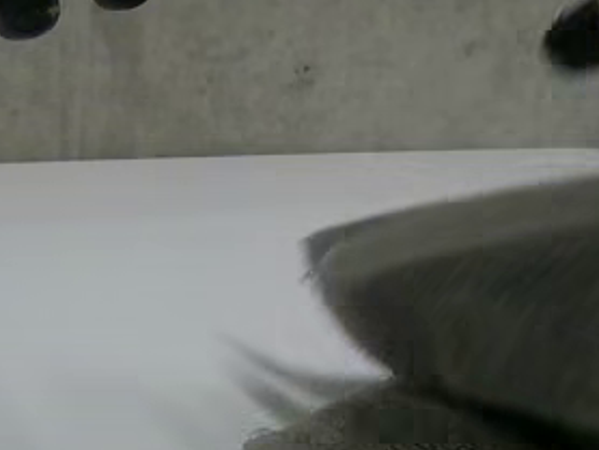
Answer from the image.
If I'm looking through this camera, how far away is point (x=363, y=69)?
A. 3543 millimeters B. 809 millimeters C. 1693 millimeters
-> B. 809 millimeters
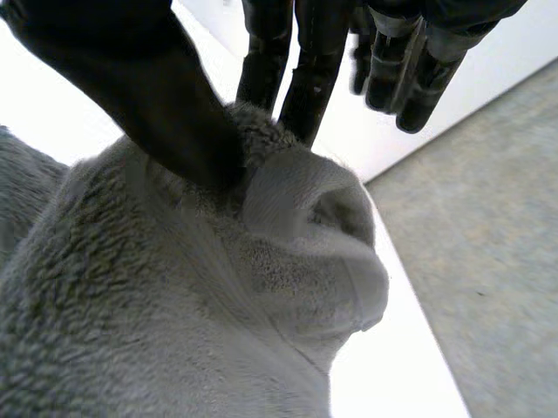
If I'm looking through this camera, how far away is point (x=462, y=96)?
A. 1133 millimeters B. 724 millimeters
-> B. 724 millimeters
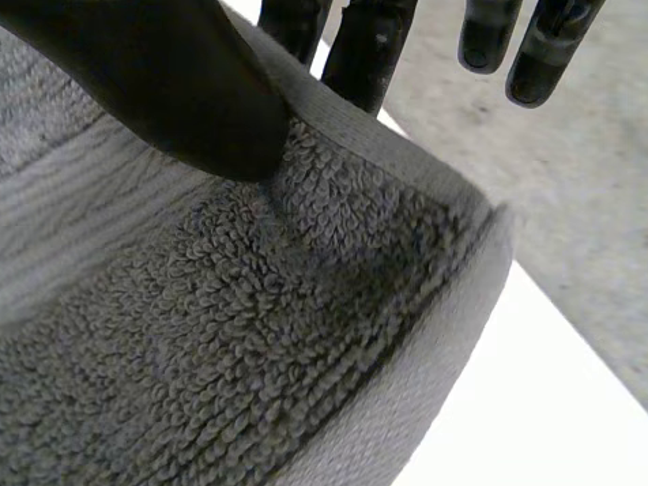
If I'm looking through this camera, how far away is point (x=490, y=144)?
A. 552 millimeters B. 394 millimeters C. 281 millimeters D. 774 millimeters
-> A. 552 millimeters
